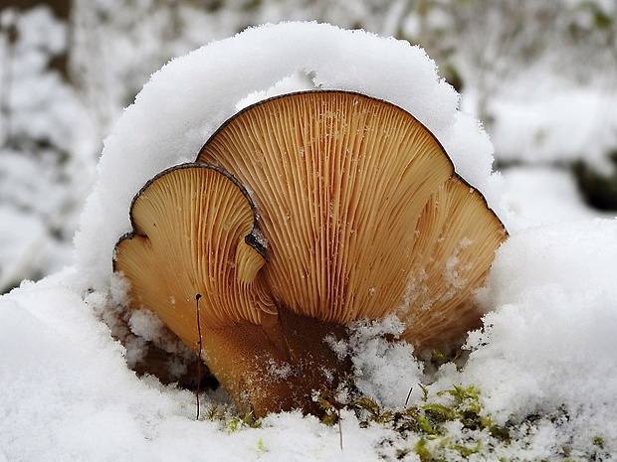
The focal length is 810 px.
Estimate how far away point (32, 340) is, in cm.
15.6
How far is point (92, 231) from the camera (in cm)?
18.2
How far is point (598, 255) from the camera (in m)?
0.16
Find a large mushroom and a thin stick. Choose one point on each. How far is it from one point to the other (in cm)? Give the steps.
Large mushroom: at (317, 249), depth ≈ 16.5 cm
Thin stick: at (198, 357), depth ≈ 17.1 cm
Offset across the image ≈ 3.4 cm
Depth offset = 17.1 − 16.5 = 0.6 cm
Distance = √(offset across the image² + depth offset²) = √(3.4² + 0.6²) = 3.5 cm
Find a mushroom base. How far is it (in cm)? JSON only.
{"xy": [275, 362], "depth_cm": 16.9}
